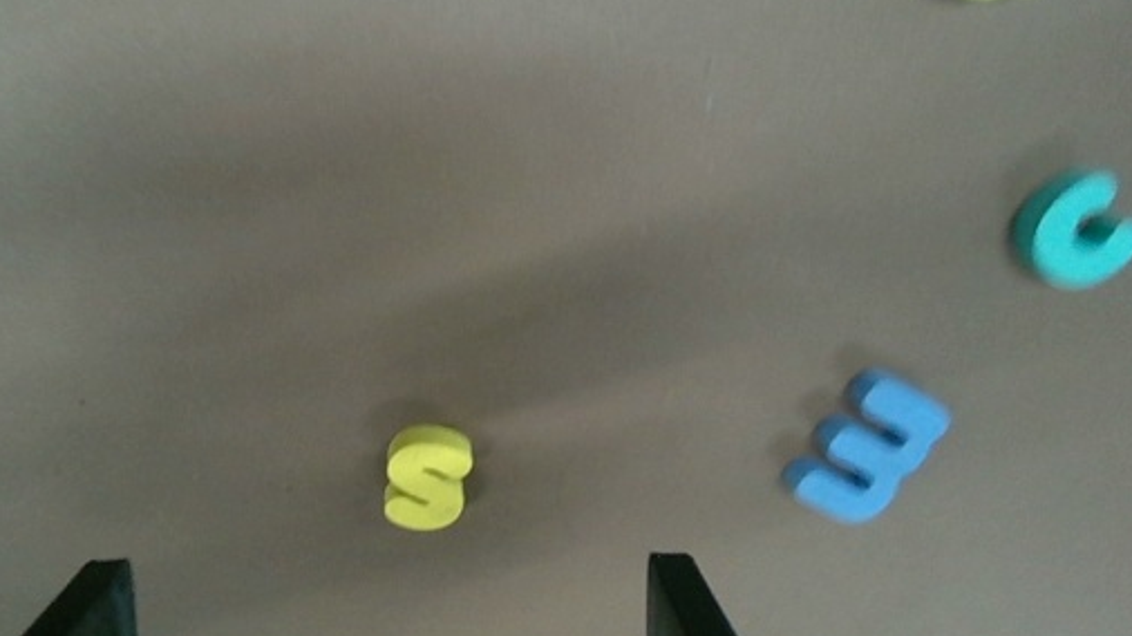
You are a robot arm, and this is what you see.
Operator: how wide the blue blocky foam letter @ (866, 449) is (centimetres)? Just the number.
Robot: 2.3
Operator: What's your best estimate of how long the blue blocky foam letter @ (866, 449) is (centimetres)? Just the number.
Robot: 3.8
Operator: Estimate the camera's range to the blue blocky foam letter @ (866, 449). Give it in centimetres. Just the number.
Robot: 20.9
